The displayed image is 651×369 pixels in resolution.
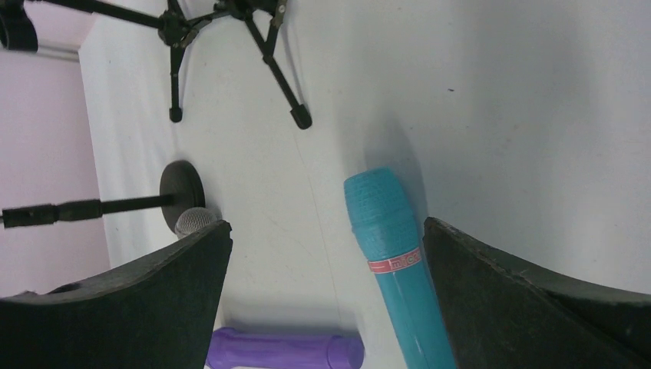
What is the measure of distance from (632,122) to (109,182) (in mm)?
827

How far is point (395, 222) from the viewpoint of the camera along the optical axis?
220 mm

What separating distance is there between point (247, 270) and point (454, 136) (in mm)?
285

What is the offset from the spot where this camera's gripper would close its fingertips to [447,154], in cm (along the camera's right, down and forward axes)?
(8.3, -3.8, 7.8)

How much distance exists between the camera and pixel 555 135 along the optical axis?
0.608ft

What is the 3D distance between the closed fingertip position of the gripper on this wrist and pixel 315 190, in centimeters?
16.2

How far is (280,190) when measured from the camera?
344 mm

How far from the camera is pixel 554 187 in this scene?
188 millimetres

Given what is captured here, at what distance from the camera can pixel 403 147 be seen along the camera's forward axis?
248 mm

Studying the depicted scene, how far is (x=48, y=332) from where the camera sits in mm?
53

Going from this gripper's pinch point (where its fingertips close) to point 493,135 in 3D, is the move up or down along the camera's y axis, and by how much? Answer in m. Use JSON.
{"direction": "up", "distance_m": 0.049}

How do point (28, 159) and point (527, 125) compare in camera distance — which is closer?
point (527, 125)

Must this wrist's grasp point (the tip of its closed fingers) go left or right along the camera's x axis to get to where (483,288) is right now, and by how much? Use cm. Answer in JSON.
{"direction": "right", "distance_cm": 4.4}

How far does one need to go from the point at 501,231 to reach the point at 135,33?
0.62 meters

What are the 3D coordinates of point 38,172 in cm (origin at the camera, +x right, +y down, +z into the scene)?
(-64.8, -3.0, 72.9)

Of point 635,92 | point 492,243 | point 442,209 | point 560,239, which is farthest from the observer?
point 442,209

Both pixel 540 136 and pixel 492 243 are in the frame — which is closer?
pixel 540 136

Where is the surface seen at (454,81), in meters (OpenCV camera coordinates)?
(0.084, -0.070, 0.219)

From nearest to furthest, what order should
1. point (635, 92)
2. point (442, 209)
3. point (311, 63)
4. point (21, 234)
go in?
point (635, 92)
point (442, 209)
point (311, 63)
point (21, 234)

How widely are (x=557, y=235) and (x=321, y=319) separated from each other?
0.713 feet

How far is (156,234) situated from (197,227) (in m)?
0.22

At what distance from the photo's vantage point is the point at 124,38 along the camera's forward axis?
1.908ft

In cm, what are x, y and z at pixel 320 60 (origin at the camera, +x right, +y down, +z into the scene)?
(-0.7, -11.2, 29.3)

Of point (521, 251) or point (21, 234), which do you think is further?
point (21, 234)

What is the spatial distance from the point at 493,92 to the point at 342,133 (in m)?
0.12

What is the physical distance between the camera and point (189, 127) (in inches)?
17.96

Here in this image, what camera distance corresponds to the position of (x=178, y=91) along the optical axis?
0.45 metres
